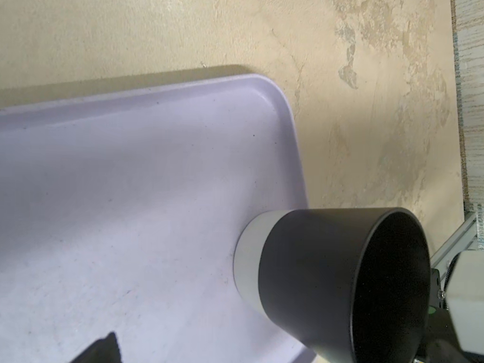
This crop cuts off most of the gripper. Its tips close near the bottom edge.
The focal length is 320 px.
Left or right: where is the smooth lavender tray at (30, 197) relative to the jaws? Should be left.
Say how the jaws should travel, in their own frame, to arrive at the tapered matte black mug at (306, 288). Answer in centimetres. Move 2.0 cm to the right, 3.6 cm down and 6.4 cm forward.
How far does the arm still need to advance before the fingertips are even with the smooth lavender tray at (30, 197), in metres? I'd say 0.067 m.
